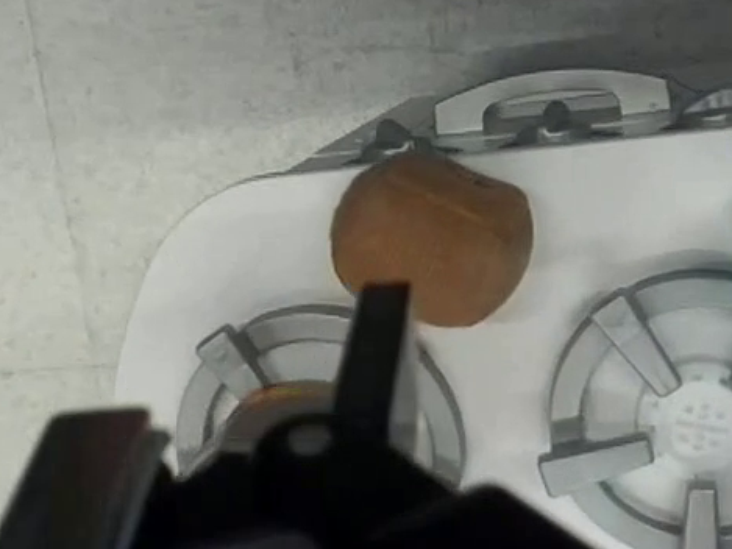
[request] Compared to the point at (692, 138), how much farther from the lens is the point at (16, 103)?
[reply] Looks like 562 mm.
[request] Compared to the white worktop at pixel (620, 201), how much farther from the lens is the point at (493, 109)?
[reply] Looks like 89 mm.
[request] Compared to the point at (637, 166), how much farther from the lens is the point at (44, 362)?
[reply] Looks like 612 mm.
